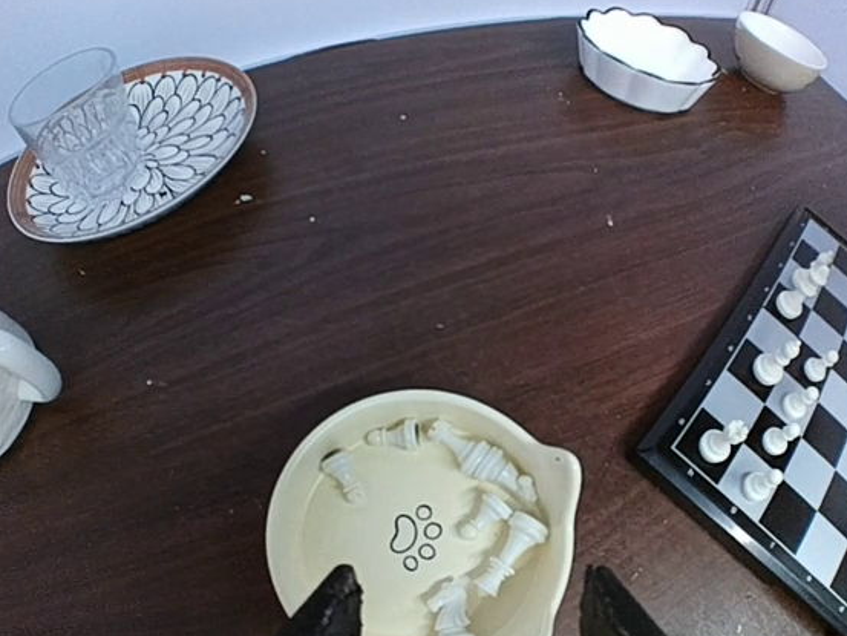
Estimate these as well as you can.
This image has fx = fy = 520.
**What distance along the pointing axis separates the jaws from the patterned plate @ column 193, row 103?
Options: 0.336 m | 0.143 m | 0.219 m**
0.336 m

**Is the patterned plate to your left, gripper-wise?
Options: No | Yes**
Yes

**To point directly at the patterned plate, which way does the arm need to shift in the wrist camera view, upward or downward?
Options: up | down**
up

